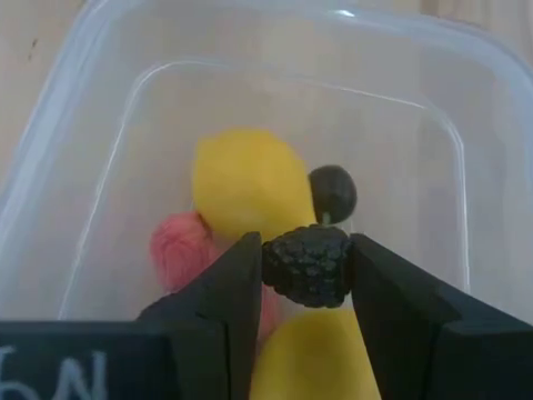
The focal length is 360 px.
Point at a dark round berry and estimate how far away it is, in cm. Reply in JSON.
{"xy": [333, 191], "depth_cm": 14.4}
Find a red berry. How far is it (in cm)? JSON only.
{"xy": [178, 247], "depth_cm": 12.2}
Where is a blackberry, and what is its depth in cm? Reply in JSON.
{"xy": [304, 265], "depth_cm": 9.6}
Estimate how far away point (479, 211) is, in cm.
19.3
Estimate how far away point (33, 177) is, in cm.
16.2
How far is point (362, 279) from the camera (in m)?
0.092
